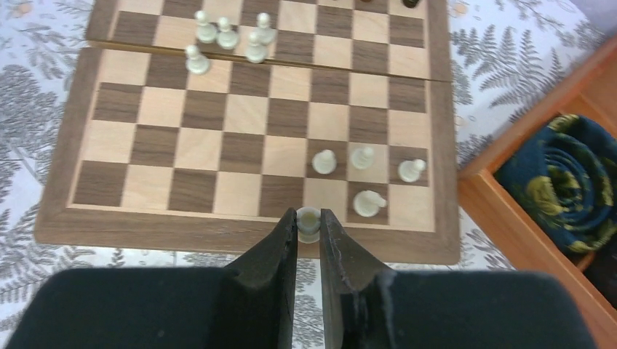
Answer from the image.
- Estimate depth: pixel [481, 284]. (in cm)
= 3.3
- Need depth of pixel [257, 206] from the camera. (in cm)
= 21.8
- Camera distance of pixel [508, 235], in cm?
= 23.1
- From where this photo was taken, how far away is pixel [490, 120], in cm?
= 28.1
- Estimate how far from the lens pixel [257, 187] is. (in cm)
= 22.1
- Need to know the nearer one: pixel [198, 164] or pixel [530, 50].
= pixel [198, 164]
